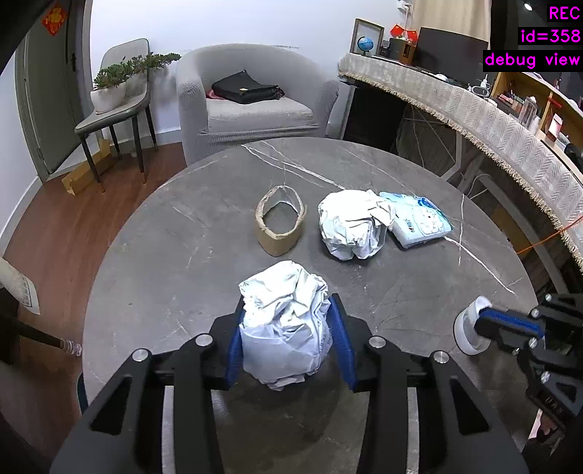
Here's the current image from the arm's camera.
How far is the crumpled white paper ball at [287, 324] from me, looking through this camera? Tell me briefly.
The camera is 8.3cm from the crumpled white paper ball at [287, 324].
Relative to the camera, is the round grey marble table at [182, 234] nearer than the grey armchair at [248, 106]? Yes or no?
Yes.
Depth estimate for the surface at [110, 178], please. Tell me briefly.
Roughly 102.5cm from the viewpoint.
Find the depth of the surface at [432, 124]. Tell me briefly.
Roughly 110.3cm from the viewpoint.
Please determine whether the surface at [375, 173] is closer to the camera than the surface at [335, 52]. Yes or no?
Yes.
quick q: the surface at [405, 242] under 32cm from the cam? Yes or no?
Yes.
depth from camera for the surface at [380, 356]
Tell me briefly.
Its depth is about 6.7cm.
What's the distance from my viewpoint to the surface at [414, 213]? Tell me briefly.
Looks like 17.5cm.
